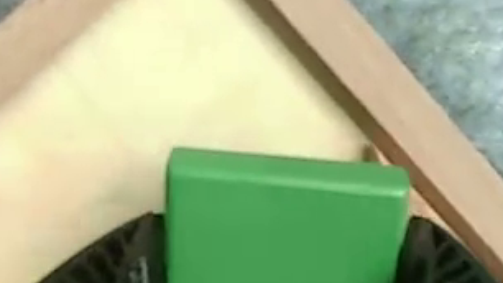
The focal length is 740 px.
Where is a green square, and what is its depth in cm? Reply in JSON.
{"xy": [283, 245], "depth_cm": 11.5}
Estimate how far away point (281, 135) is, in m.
0.135
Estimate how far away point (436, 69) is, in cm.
13.8
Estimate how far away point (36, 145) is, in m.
0.133
